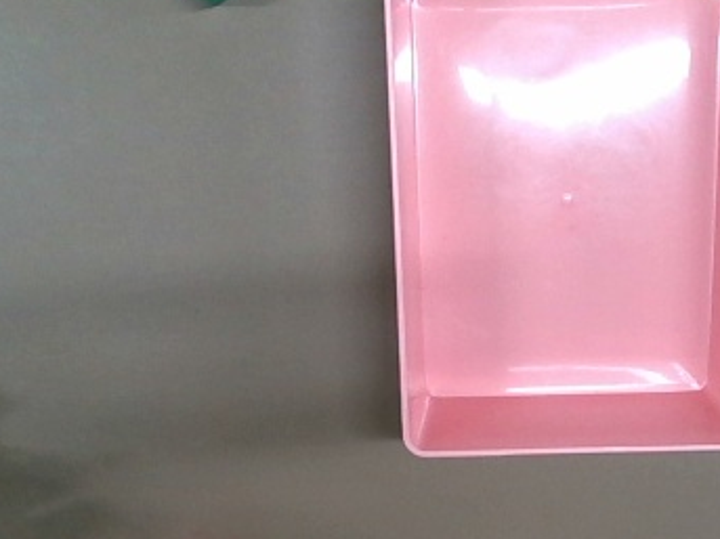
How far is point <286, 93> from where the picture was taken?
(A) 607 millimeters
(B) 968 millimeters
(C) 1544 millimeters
(A)
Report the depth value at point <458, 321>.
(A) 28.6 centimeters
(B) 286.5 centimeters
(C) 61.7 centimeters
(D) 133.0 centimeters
(C)
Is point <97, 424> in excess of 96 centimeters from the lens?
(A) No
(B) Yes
(A)
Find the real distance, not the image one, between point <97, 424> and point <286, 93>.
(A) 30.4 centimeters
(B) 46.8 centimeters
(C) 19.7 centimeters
(A)
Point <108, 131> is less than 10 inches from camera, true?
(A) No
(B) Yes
(A)
